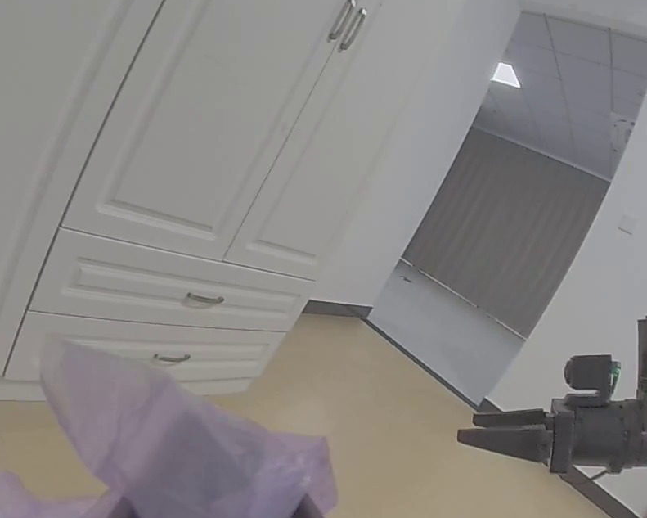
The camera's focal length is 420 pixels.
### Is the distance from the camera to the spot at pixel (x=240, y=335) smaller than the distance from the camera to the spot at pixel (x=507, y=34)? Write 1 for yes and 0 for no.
1

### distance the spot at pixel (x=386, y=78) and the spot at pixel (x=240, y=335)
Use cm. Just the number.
78.0

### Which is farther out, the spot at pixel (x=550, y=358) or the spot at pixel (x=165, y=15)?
spot at pixel (x=550, y=358)

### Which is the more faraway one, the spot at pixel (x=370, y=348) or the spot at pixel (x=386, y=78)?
spot at pixel (x=370, y=348)

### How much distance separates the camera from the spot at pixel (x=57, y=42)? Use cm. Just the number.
47.4

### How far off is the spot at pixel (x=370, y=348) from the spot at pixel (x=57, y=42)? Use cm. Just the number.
228.6

